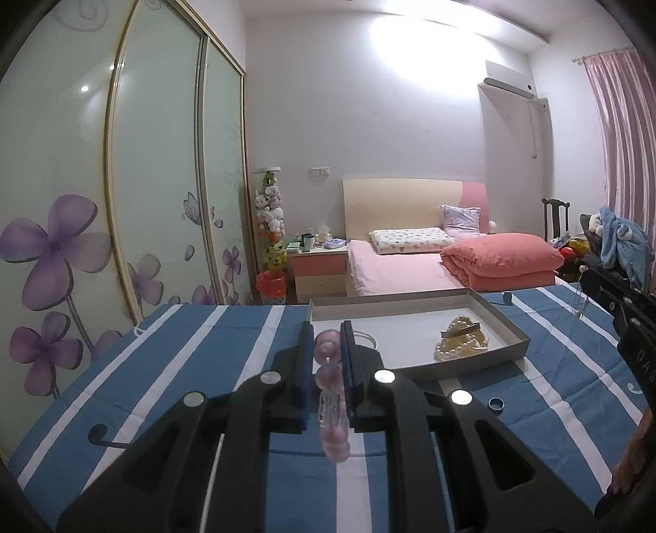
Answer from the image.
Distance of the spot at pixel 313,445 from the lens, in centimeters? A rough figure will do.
The camera is 20cm from the spot at pixel 313,445.
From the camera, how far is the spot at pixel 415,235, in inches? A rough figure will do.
It's about 77in away.
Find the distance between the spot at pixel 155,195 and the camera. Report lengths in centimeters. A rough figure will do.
It's about 93cm away.
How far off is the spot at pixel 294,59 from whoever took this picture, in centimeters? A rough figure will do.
It's 181cm away.
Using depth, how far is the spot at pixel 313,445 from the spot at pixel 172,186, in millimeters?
Best guess: 1311mm.
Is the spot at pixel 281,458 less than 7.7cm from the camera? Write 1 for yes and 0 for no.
0
